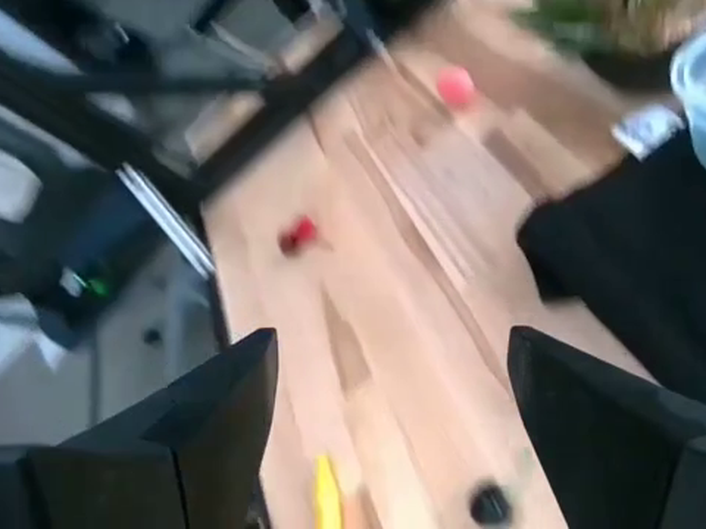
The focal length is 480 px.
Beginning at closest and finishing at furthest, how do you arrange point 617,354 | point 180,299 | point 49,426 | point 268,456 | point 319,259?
1. point 617,354
2. point 268,456
3. point 319,259
4. point 180,299
5. point 49,426

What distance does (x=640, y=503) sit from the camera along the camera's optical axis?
2.53 inches

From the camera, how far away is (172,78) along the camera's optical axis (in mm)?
529

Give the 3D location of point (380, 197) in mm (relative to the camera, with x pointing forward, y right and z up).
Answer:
(466, 27, 65)

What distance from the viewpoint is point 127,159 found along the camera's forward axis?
573 mm

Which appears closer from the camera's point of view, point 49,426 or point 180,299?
point 180,299

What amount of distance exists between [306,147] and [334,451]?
0.352m

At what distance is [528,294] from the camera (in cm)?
34.0

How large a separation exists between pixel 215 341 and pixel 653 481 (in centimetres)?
49.4

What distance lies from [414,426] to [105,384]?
2292 millimetres

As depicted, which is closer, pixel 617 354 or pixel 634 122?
pixel 617 354

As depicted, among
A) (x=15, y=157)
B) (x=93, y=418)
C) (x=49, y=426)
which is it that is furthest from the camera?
(x=49, y=426)

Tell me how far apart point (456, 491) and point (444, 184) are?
0.250 metres

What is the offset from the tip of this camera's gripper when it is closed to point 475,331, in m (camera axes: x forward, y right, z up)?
(0.242, 0.080, -0.031)

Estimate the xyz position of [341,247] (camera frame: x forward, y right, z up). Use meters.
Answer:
(0.468, -0.011, 0.017)

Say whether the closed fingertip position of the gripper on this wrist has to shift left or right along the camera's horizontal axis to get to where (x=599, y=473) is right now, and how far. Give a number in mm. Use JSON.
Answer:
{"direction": "right", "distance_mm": 27}

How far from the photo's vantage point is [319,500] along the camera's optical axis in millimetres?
360

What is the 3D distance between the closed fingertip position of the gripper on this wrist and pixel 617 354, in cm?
24.0

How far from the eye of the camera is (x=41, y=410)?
8.146ft

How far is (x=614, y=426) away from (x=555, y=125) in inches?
14.49

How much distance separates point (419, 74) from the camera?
0.512 m

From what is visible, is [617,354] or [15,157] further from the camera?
[15,157]

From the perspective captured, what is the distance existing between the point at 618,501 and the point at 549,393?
0.070 feet

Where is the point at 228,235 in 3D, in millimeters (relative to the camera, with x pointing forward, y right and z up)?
(588, -153, 35)

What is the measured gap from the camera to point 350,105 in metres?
0.557

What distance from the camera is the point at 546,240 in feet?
1.044

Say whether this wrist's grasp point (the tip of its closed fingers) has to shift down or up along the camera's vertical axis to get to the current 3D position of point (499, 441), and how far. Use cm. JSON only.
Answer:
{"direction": "down", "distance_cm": 9.7}
